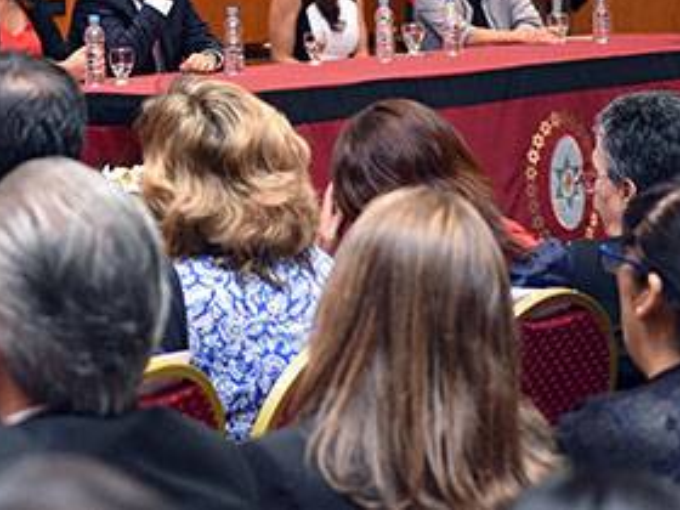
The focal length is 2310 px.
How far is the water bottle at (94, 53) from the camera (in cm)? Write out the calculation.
Endpoints: (93, 14), (96, 82)
Physical size ~ 21.5 cm
Size in the image = sqrt((96 - 93)**2 + (82 - 14)**2) = 68 px
Distance = focal length * physical size / size in the image = 2310 * 21.5 / 68 = 730.4 cm
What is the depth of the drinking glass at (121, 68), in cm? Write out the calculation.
Endpoints: (121, 46), (121, 84)
Physical size ~ 12.1 cm
Size in the image = 84 - 46 = 38 px
Distance = focal length * physical size / size in the image = 2310 * 12.1 / 38 = 735.6 cm
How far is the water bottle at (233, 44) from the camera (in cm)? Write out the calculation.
Endpoints: (233, 5), (233, 74)
Physical size ~ 23.1 cm
Size in the image = 74 - 5 = 69 px
Distance = focal length * physical size / size in the image = 2310 * 23.1 / 69 = 773.3 cm
